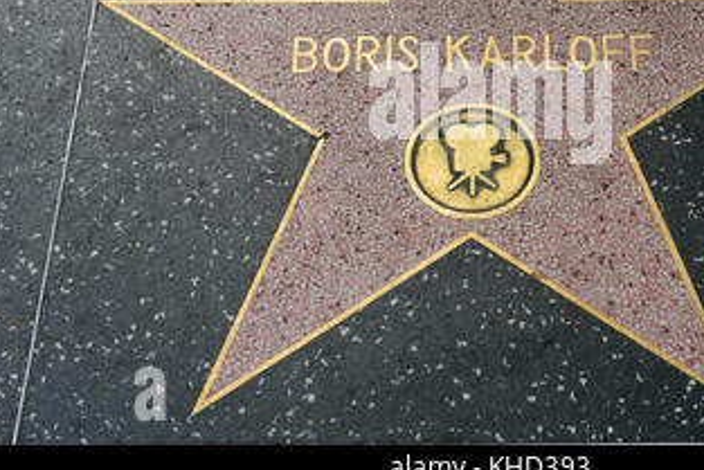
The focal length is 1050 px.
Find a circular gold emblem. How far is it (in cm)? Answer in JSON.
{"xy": [473, 160], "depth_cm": 120.6}
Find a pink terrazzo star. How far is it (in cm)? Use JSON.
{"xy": [369, 181], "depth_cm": 120.7}
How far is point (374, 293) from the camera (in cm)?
116.4
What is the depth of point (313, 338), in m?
1.148
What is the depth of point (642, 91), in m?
1.240
